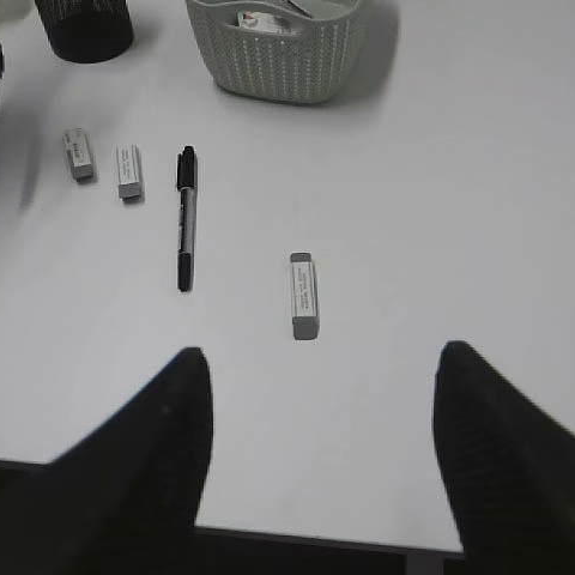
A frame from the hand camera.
The eraser seen at (302,268) is positioned to the gripper's left.
The basket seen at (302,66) is positioned to the gripper's left.
The black pen seen at (188,162) is positioned to the gripper's left.
